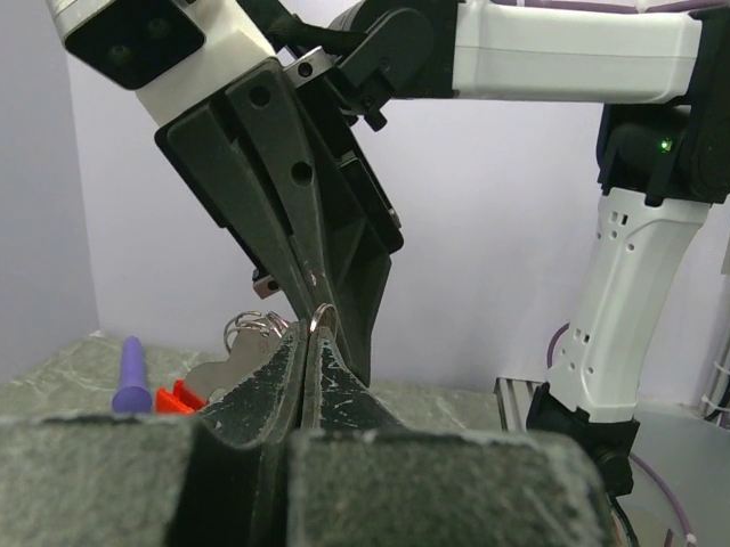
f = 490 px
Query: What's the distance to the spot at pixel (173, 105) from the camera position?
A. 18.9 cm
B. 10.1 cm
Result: A
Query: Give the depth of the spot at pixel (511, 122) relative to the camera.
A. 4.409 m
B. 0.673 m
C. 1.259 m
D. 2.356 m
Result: B
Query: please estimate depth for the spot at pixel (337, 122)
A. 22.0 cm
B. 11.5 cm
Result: A
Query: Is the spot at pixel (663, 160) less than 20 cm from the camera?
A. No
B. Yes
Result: A
